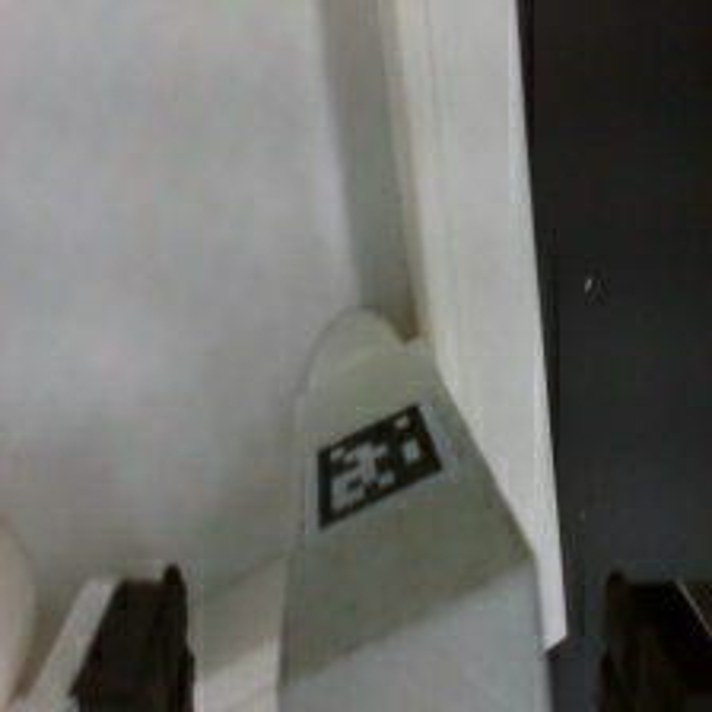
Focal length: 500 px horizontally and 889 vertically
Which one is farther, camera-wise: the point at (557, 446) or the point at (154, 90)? Probably the point at (557, 446).
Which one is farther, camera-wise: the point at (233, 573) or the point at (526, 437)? Probably the point at (233, 573).
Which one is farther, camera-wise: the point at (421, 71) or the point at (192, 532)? Probably the point at (192, 532).
